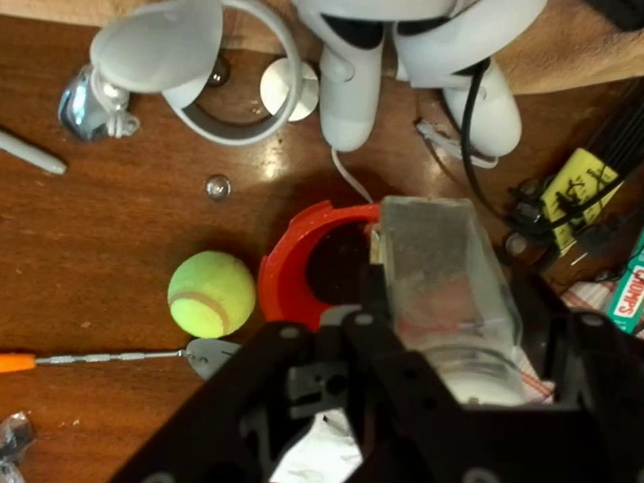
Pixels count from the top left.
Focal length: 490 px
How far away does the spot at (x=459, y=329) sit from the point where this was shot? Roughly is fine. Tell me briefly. Around 0.14 m.
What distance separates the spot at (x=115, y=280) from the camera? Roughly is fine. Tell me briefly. That's 0.40 m.
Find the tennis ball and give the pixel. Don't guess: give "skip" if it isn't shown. (x=210, y=296)
